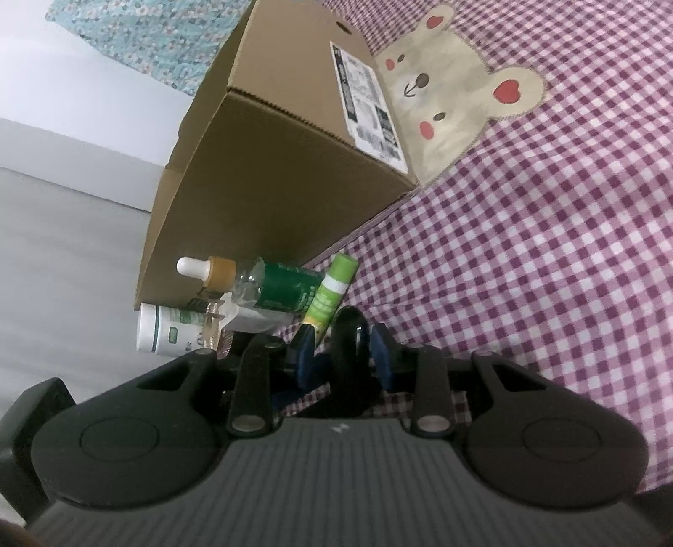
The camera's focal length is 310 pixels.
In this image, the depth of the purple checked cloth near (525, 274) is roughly one hundred twenty-seven millimetres.
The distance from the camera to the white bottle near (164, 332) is two hundred eighty millimetres.
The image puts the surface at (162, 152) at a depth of one thousand fifty-four millimetres.
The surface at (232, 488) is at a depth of forty millimetres.
